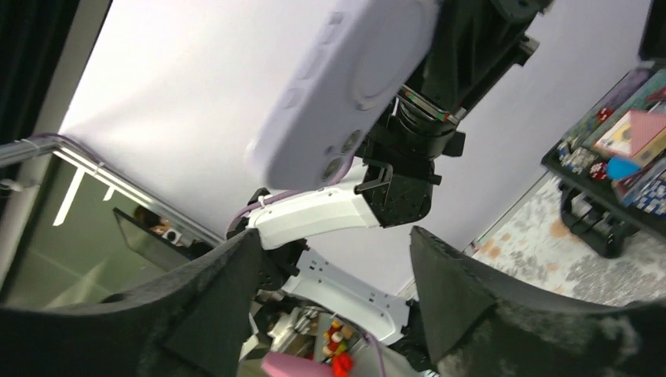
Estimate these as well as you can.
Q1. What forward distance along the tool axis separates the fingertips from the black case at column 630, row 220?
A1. 15.5 centimeters

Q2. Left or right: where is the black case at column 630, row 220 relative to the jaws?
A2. Right

